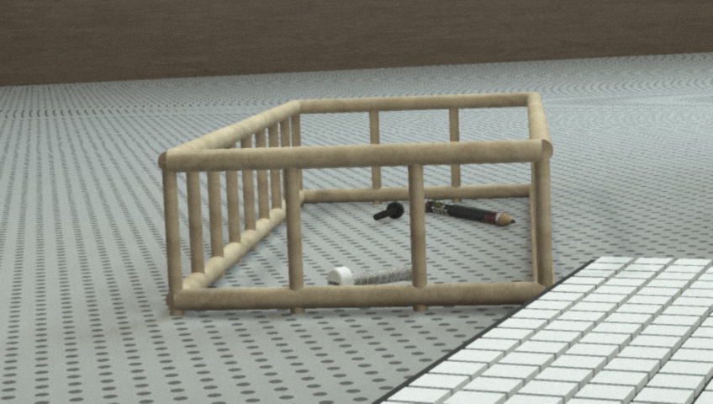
> How far back from the lens is the bolt at (391, 211)? Use meters. Reply in plain English.
1.013 meters or so.
> Which is closer: the point at (600, 372), the pencil at (468, 213)? Reply in plain English.
The point at (600, 372) is in front.
> From where the camera is, is the point at (697, 196) the more distant one compared to the point at (411, 178)?
Yes
> Checking: how far is the bolt at (391, 211) from the pencil at (468, 213)? Use meters. Reply in plain English.
Around 0.054 meters.
> Is the point at (286, 61) less than 2 meters from the camera?
No
> What's the spatial distance between the point at (411, 178) and the point at (286, 61)? Use meters. Reply in plain English.
Around 3.217 meters, point to point.
